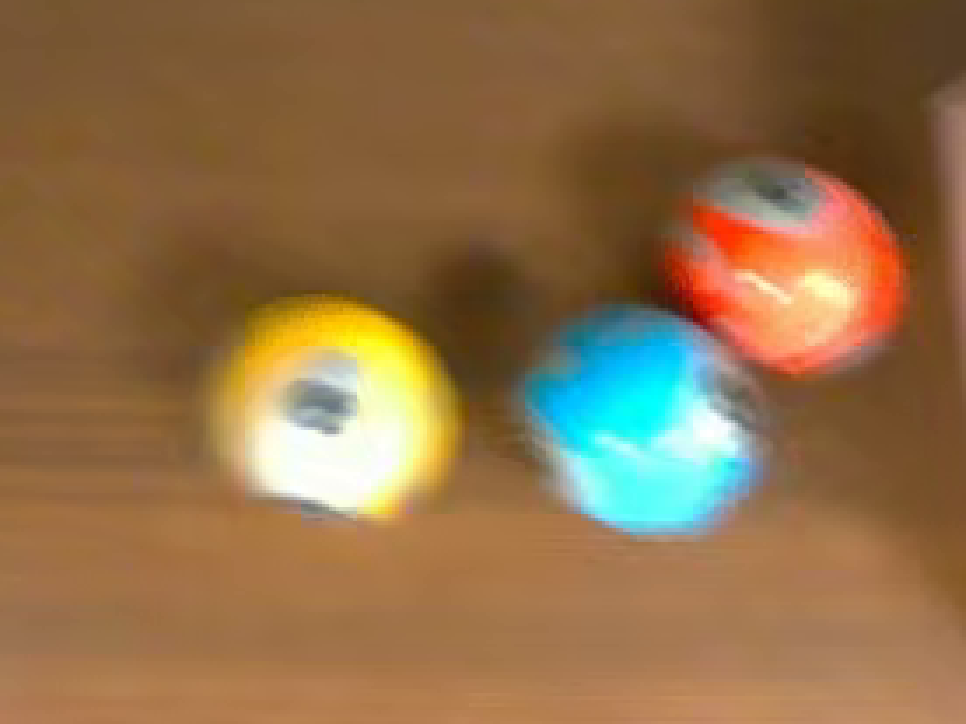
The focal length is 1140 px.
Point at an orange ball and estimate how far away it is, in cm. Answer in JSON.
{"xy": [785, 264], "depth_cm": 31.1}
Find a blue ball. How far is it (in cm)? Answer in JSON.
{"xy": [645, 421], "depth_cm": 29.3}
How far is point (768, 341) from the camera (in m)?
0.315
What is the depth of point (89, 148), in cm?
35.9
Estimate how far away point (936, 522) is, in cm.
34.7
